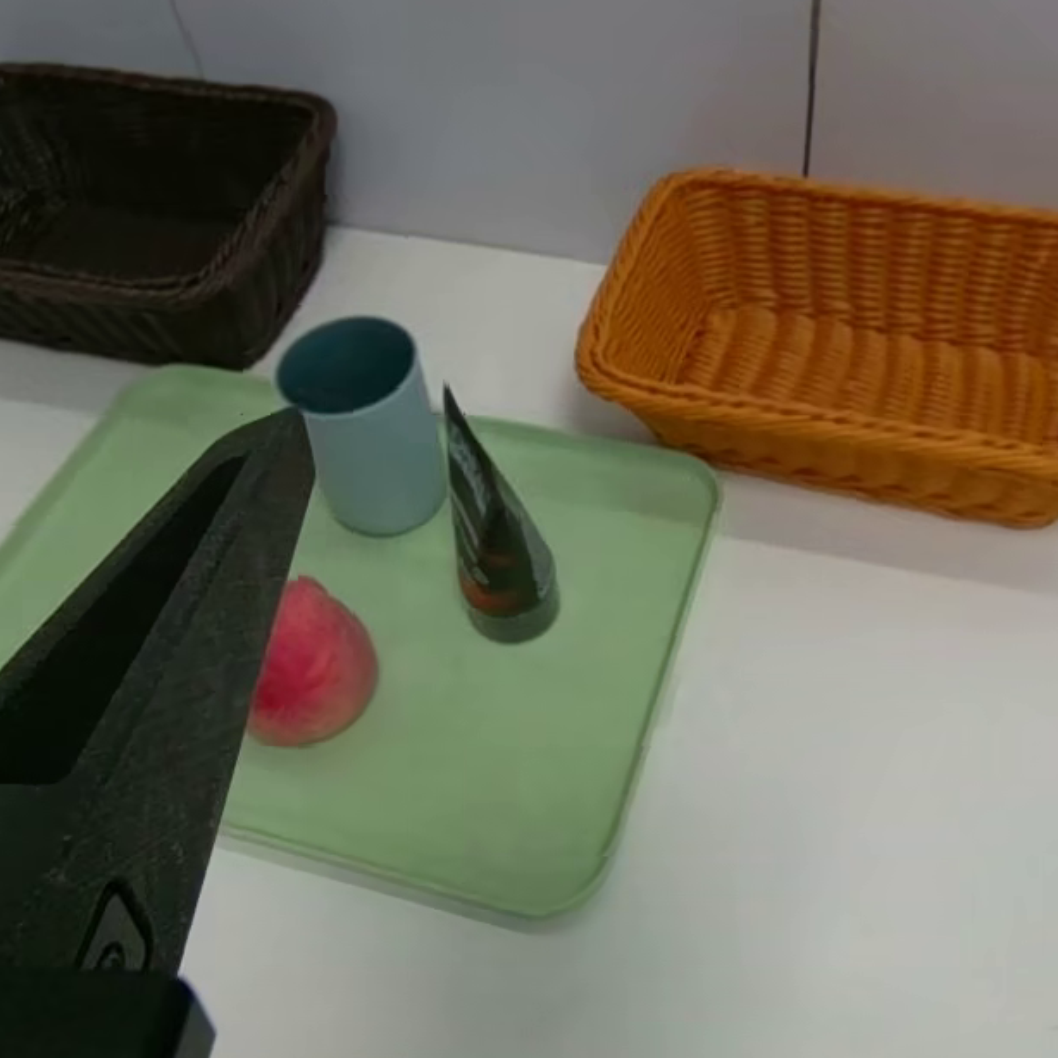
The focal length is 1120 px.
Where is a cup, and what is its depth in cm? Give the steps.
Location: (348, 369)
Endpoints: (328, 322), (412, 528)
Size in pixels = √((412 − 328)² + (528 − 322)²) = 222 px
Real size ≈ 11.7 cm
Depth = focal length × real size ÷ size in pixels = 1120 × 11.7 ÷ 222 = 59.0 cm
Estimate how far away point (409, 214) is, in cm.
77.6
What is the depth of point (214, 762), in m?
0.093
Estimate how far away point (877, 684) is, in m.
0.543
